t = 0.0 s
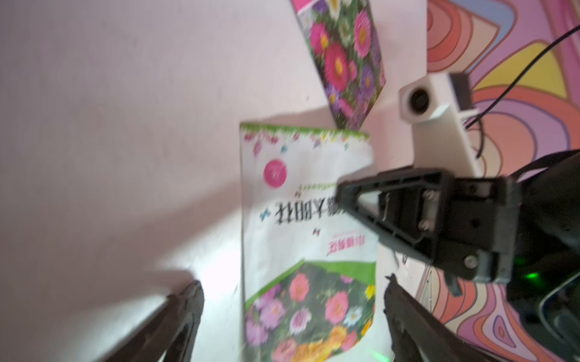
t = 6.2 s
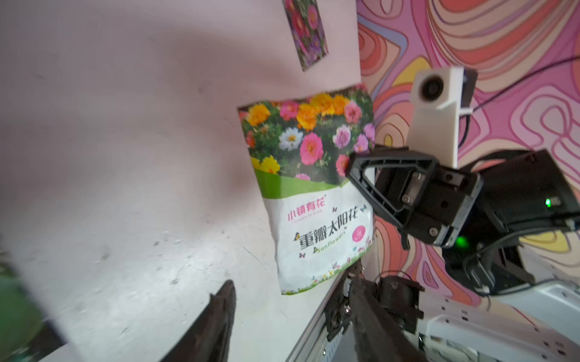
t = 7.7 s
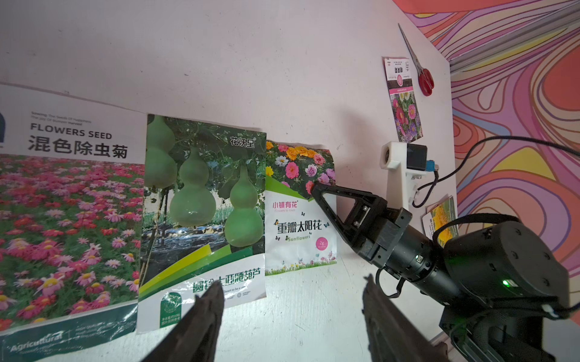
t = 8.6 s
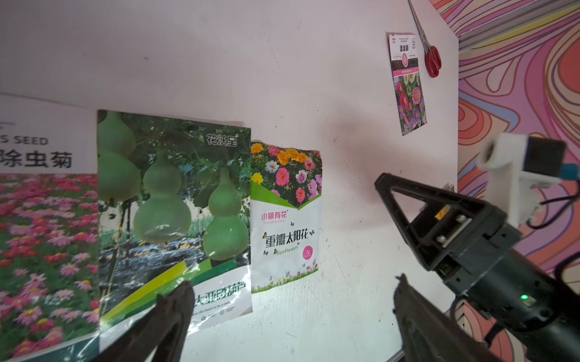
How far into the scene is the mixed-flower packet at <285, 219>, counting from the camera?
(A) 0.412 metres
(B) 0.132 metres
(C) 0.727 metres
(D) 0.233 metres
(D) 0.233 metres
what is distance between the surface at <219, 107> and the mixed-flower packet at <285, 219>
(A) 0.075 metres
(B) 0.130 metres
(B) 0.130 metres
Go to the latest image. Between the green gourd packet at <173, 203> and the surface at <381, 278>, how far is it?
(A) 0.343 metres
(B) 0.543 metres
(A) 0.343 metres
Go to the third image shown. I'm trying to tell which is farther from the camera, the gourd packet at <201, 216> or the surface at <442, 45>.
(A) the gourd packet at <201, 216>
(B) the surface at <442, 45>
(B) the surface at <442, 45>
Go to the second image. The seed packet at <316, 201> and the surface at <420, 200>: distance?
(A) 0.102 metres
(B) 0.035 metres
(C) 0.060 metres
(A) 0.102 metres
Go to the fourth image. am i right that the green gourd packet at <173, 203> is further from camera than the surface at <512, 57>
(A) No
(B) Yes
(A) No
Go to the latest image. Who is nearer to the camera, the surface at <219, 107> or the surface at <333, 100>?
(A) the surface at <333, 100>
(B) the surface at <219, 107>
(B) the surface at <219, 107>
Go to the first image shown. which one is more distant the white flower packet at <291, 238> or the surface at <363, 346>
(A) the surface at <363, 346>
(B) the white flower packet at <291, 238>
(A) the surface at <363, 346>
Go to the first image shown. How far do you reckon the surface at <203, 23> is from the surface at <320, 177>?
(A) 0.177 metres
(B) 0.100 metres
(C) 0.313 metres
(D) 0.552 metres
(B) 0.100 metres
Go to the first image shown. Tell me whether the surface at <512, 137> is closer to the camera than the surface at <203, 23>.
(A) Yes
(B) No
(B) No
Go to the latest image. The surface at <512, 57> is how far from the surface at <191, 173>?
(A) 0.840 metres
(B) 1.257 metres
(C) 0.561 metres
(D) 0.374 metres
(A) 0.840 metres
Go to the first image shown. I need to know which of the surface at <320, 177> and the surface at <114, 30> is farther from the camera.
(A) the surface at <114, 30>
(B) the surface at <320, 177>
(B) the surface at <320, 177>
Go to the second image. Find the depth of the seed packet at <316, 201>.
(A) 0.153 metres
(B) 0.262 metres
(A) 0.153 metres
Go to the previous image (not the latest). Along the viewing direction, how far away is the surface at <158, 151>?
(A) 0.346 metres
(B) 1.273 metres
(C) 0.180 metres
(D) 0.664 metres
(C) 0.180 metres
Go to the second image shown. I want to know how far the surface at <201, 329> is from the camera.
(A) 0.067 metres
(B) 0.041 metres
(A) 0.067 metres
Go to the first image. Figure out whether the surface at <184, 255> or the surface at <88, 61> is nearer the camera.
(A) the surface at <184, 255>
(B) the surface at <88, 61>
(B) the surface at <88, 61>
